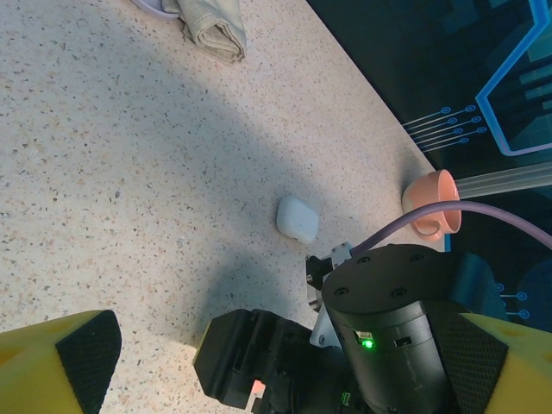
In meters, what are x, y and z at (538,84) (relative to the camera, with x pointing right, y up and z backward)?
(0.451, 0.210, -0.571)

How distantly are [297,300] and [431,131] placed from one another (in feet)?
1.754

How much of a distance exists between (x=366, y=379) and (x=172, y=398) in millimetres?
180

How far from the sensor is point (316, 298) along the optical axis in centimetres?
26.1

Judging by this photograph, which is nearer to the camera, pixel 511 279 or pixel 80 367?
pixel 80 367

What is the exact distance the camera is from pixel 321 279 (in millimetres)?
268

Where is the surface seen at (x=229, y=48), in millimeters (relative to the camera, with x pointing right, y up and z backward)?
(-46, 158, -334)

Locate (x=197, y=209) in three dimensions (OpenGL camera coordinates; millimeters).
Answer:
(-71, -2, -303)

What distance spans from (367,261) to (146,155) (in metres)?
0.199

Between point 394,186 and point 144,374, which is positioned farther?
point 394,186

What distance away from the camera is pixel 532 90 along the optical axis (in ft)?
1.913

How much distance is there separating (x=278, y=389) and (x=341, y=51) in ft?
1.720

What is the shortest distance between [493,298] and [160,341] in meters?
0.226

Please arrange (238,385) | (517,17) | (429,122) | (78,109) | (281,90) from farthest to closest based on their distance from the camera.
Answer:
(429,122) → (517,17) → (281,90) → (78,109) → (238,385)

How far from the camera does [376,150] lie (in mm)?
597

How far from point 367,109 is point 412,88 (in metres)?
0.109

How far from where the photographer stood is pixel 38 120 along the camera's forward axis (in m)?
0.223

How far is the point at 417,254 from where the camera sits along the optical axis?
15.6 cm

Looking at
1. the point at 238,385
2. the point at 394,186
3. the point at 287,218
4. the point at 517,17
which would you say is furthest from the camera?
the point at 394,186

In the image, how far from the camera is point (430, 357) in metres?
0.131

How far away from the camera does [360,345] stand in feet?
0.451

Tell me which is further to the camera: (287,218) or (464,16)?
(464,16)

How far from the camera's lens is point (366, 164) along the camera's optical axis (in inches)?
22.04
